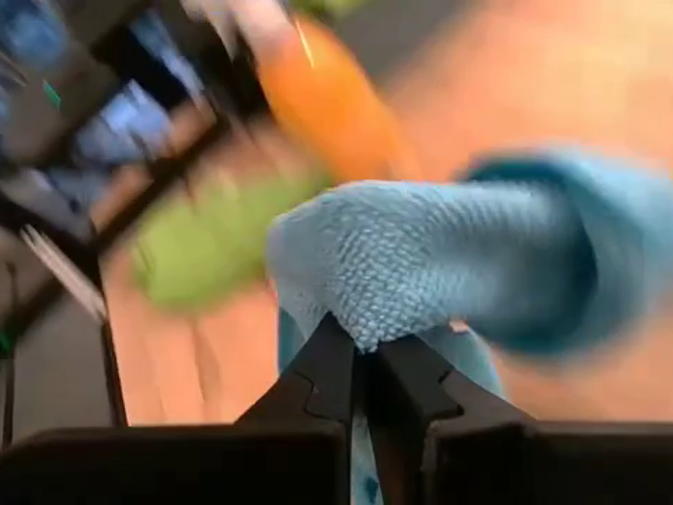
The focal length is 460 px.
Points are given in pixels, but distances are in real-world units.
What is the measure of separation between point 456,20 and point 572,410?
0.453 metres

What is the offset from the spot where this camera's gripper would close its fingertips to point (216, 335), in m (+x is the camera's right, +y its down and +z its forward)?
(-0.138, 0.073, 0.384)

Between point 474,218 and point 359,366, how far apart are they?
41 mm

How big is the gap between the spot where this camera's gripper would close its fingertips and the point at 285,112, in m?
0.281

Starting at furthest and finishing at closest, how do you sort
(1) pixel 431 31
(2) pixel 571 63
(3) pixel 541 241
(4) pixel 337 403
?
(1) pixel 431 31, (2) pixel 571 63, (3) pixel 541 241, (4) pixel 337 403

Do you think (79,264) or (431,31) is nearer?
(431,31)

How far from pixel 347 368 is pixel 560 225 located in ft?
0.216

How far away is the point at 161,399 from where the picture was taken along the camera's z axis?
1.600 feet

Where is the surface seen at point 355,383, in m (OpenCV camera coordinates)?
(0.003, 0.023, 0.079)

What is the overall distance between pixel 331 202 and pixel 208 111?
2.272ft

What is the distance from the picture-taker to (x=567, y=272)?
0.110 meters

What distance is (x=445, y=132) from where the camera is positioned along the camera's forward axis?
467mm

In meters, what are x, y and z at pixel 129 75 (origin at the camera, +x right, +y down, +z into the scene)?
(-0.466, -0.399, 0.999)

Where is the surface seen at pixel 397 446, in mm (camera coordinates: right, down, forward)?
(10, 31, 73)

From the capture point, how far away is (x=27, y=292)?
2.487 ft

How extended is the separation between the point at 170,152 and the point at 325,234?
2.282ft

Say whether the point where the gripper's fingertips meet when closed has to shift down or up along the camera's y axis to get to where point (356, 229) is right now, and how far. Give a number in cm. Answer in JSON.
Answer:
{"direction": "up", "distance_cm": 2.3}

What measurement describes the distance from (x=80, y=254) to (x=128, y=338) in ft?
0.659

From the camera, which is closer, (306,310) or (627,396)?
(306,310)

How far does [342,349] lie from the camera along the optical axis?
3.24 inches

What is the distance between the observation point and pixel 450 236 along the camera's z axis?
0.099 meters

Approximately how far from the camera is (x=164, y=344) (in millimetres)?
530

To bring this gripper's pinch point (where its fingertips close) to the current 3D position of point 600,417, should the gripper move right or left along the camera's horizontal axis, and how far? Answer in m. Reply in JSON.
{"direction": "right", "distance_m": 0.157}

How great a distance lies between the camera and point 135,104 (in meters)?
1.039

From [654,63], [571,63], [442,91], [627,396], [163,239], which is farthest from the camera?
[163,239]

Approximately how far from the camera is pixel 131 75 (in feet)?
3.281
